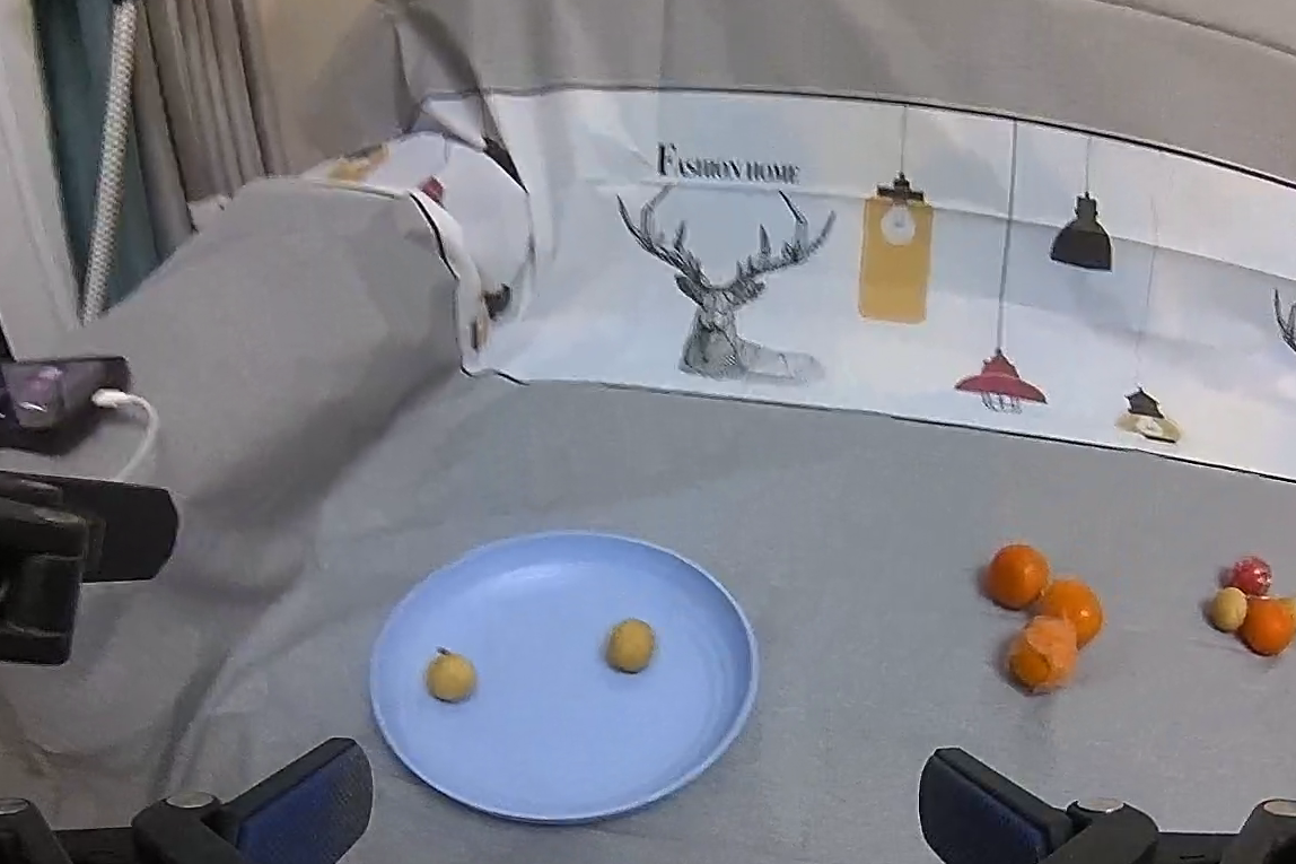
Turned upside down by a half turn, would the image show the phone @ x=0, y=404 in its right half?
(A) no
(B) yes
B
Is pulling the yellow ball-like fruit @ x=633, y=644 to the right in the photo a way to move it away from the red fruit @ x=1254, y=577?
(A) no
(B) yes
A
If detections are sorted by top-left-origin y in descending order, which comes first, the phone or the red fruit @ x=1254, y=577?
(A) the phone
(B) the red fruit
B
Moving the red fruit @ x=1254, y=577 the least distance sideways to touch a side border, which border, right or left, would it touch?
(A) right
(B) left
A
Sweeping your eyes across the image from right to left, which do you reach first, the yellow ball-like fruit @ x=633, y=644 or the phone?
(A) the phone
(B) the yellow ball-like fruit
B
